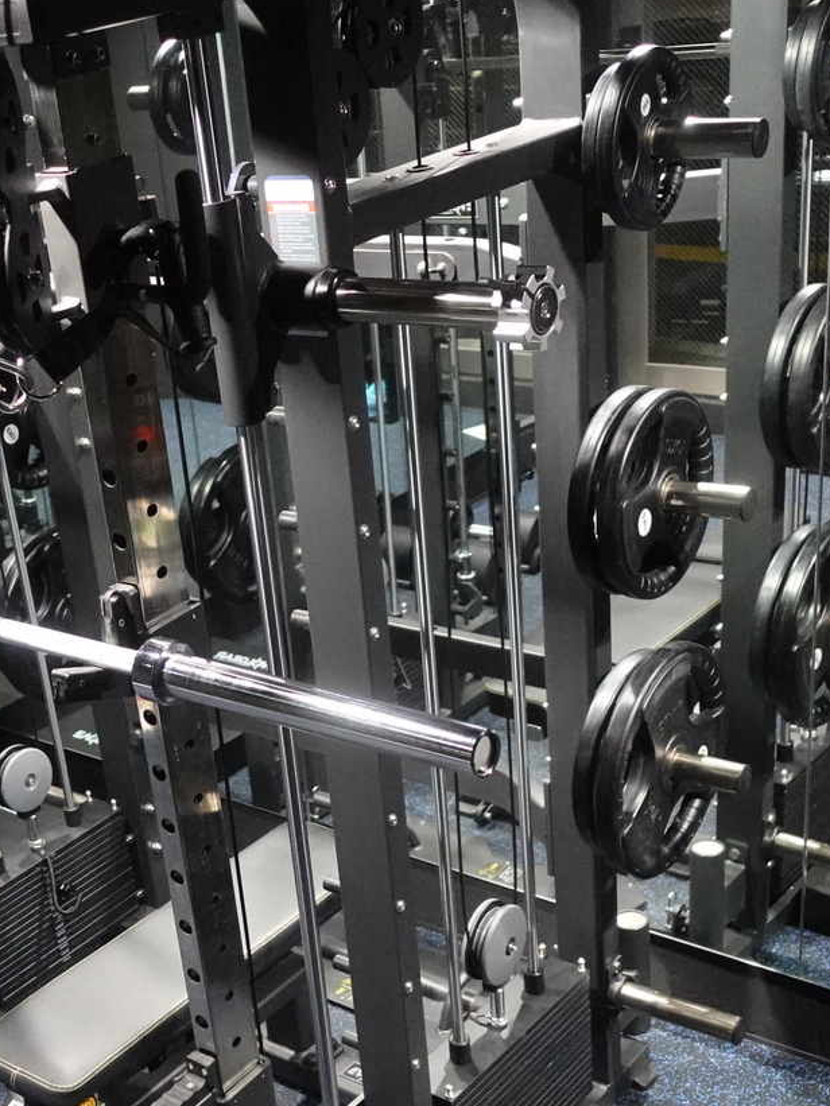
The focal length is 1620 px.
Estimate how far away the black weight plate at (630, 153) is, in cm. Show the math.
Edges: (645, 44), (645, 231)
True size: about 25.4 cm
Size in pixels = 231 - 44 = 187 px
Depth = focal length * true size / size in pixels = 1620 * 25.4 / 187 = 220.0 cm
